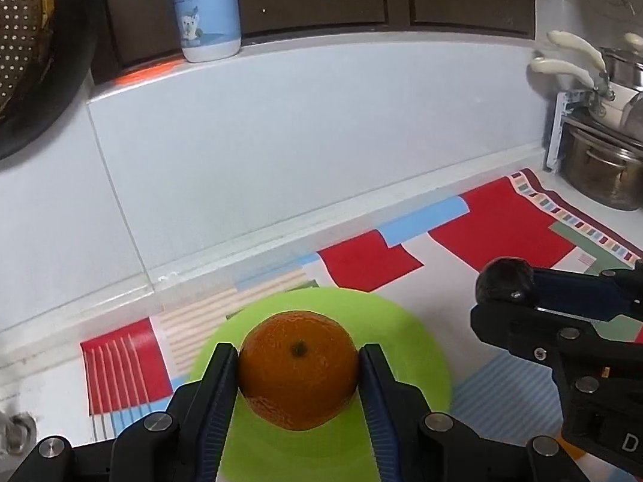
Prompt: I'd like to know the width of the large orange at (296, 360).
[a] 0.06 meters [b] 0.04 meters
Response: b

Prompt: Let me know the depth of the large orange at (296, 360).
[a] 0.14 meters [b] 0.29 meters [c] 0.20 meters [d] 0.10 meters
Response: d

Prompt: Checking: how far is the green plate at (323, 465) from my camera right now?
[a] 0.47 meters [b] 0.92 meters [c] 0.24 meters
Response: c

